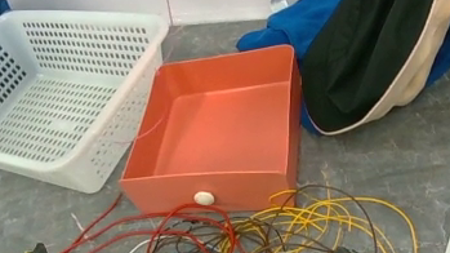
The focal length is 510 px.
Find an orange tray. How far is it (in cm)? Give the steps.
Location: (217, 143)
Edges: (139, 130), (298, 127)
Apparent size = √((298 - 139)² + (130 - 127)²) = 159 px
Real size ≈ 19.0 cm
Depth = focal length × real size / apparent size = 510 × 19.0 / 159 = 60.9 cm
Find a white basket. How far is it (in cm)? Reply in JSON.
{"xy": [41, 100], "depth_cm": 80.2}
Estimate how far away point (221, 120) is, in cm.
64.8
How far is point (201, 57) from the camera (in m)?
0.748
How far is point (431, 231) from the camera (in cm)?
47.5
